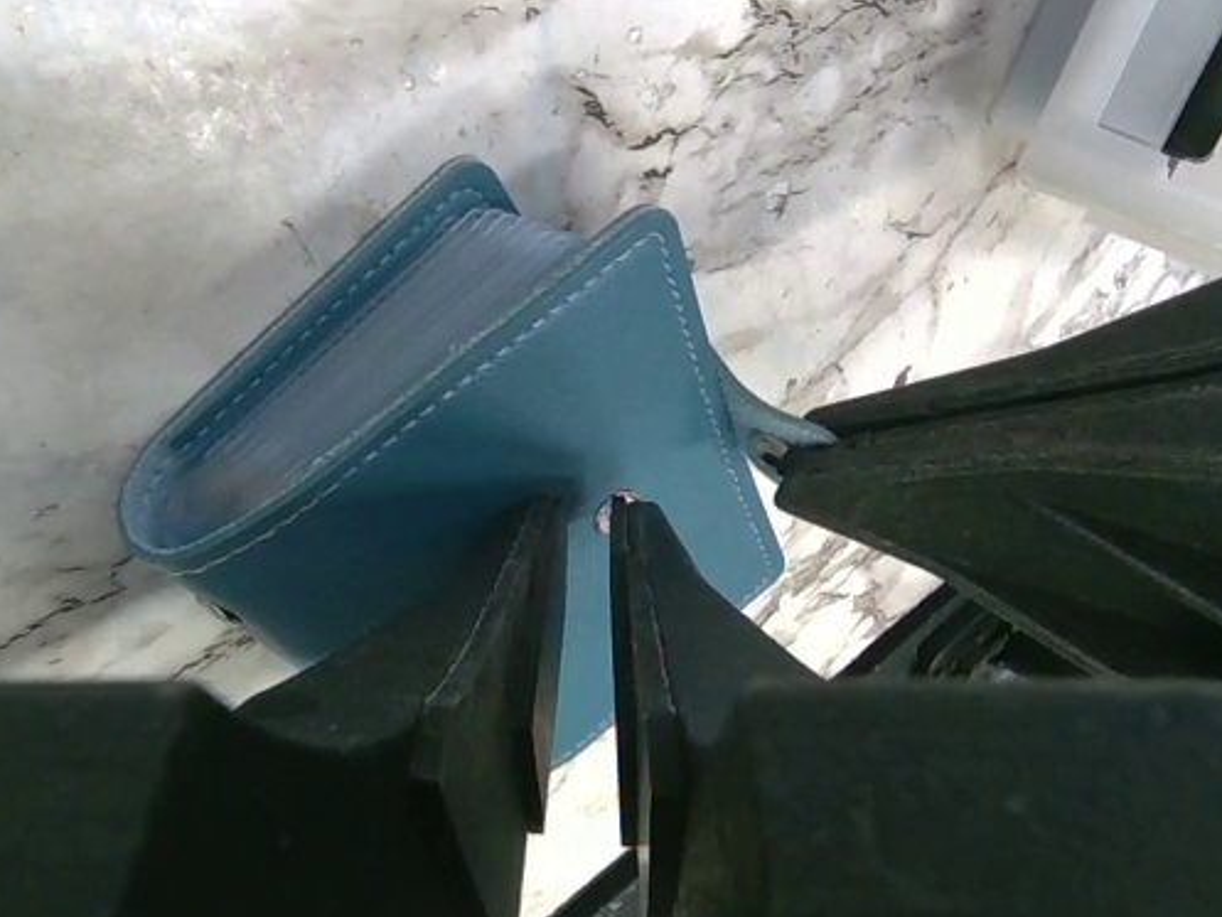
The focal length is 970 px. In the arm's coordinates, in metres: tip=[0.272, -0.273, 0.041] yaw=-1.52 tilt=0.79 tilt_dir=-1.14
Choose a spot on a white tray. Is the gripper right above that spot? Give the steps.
White tray: pixel (1147, 33)
Where the gripper would land: (577, 517)
Offset right in the image ≈ 0.152 m
Offset up in the image ≈ 0.049 m
Image right, in the arm's axes = (cos(yaw), sin(yaw)) = (cos(-1.52), sin(-1.52)) = (0.051, -0.999)
Image up, in the arm's axes = (-sin(yaw), cos(yaw)) = (0.999, 0.051)
Move = offset right × image right + offset up × image up = 0.152 × (0.051, -0.999) + 0.049 × (0.999, 0.051) = (0.057, -0.149) m
Target = tip + move = (0.272, -0.273) + (0.057, -0.149) = (0.329, -0.422) m
Distance to move = √(0.057² + (-0.149)²) = 0.160 m
Lined up (within 0.02 m)? 0.160 ≥ 0.02, so no
